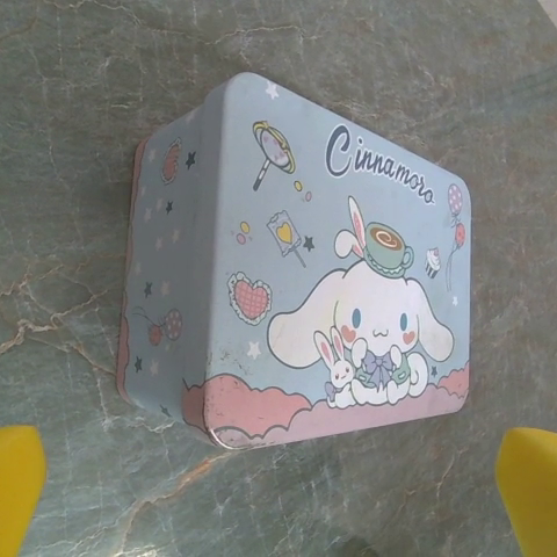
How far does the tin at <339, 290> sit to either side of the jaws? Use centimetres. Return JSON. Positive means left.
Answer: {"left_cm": -2.8}
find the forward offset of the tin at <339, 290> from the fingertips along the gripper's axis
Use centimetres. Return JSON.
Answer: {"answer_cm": 9.4}
